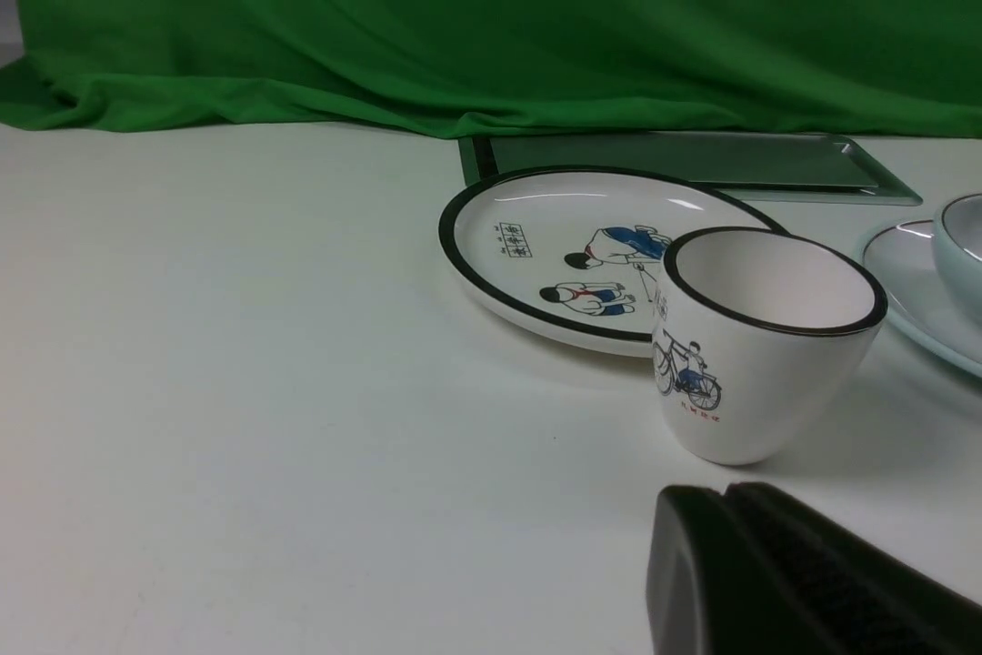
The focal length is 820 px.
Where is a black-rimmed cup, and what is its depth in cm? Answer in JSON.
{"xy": [769, 306], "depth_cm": 32.9}
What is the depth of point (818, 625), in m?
0.086
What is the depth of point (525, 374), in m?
0.371
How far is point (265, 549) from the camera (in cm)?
28.5
